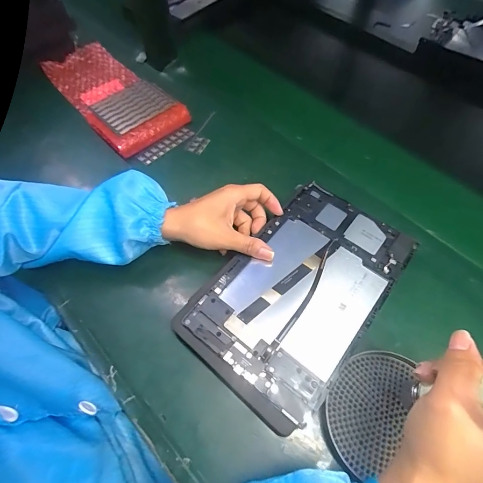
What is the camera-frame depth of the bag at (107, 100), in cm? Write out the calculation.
Edge pixels: (40, 64), (191, 119)
Real span across the view ≈ 27.0 cm
Apparent span = sqrt((191 - 40)^2 + (119 - 64)^2) = 161 px
Focal length ≈ 320 px
Distance = focal length * real span / apparent span = 320 * 27.0 / 161 = 53.7 cm
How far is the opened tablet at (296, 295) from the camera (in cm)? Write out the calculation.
Edge pixels: (388, 224), (240, 400)
Real span across the view ≈ 24.6 cm
Apparent span = sqrt((388 - 240)^2 + (400 - 224)^2) = 230 px
Distance = focal length * real span / apparent span = 320 * 24.6 / 230 = 34.2 cm
